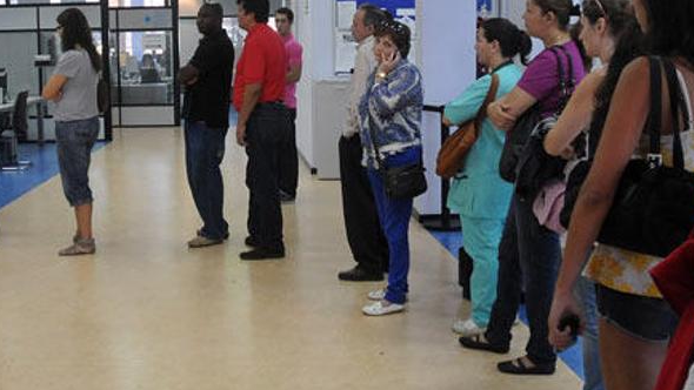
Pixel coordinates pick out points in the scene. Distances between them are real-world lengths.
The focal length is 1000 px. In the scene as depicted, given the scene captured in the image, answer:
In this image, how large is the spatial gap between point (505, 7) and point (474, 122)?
4510mm

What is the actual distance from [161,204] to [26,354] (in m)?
4.23

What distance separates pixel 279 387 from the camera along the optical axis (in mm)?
4029

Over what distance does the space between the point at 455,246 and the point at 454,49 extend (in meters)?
1.38

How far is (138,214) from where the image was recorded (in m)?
8.22

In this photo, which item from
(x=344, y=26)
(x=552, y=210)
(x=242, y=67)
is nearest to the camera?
(x=552, y=210)

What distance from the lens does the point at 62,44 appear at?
6.52 meters

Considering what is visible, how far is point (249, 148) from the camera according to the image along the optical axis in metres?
6.32

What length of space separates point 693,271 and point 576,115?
1.54m

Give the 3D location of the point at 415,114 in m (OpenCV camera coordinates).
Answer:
(0.34, -0.39, 4.90)

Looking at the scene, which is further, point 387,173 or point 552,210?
point 387,173

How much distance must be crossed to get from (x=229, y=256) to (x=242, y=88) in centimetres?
110

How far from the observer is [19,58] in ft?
48.0

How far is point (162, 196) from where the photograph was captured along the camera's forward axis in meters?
9.14

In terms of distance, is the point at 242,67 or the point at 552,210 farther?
the point at 242,67

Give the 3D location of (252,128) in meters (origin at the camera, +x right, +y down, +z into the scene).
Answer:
(-0.59, -0.41, 6.25)

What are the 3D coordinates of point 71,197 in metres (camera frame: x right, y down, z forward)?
(-1.82, 0.02, 6.61)

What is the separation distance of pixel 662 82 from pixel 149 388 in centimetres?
266

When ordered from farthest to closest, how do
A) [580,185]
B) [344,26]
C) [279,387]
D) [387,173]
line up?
[344,26] > [387,173] > [279,387] > [580,185]

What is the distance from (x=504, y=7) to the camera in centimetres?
861

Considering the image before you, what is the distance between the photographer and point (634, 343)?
7.34 ft

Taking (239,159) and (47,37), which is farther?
(47,37)

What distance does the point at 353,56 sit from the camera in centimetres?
1004
